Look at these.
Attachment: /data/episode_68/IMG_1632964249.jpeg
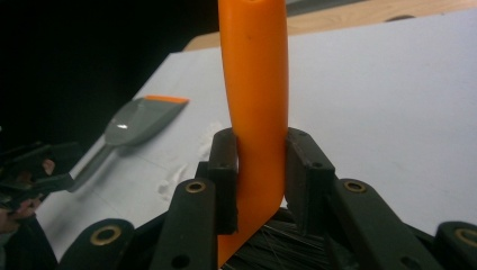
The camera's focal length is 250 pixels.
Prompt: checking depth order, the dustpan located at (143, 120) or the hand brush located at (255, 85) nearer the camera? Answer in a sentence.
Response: The hand brush sits closer.

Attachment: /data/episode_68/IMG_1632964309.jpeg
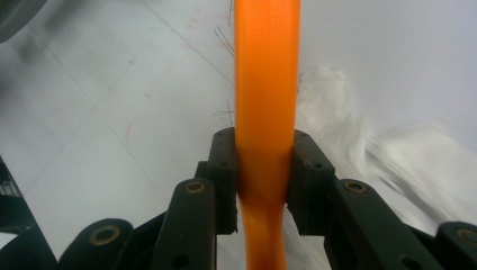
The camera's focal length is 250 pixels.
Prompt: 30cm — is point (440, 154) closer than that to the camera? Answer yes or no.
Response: Yes

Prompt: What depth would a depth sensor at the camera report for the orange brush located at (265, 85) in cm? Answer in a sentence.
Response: Its depth is about 8.3cm.

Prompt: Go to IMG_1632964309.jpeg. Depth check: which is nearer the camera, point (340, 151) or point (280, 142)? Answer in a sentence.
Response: Point (280, 142) is in front.

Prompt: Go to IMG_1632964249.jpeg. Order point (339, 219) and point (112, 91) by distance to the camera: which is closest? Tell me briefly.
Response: Point (339, 219), it seems.

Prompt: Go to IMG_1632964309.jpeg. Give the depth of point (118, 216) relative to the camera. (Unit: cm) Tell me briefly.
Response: Depth: 18.2cm.

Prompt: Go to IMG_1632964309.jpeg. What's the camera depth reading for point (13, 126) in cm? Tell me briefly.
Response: 23.0cm or so.

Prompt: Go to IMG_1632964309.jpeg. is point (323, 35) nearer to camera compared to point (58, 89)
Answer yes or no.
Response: Yes

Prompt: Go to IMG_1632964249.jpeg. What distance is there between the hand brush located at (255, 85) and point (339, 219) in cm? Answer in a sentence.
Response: It's about 5.0cm.

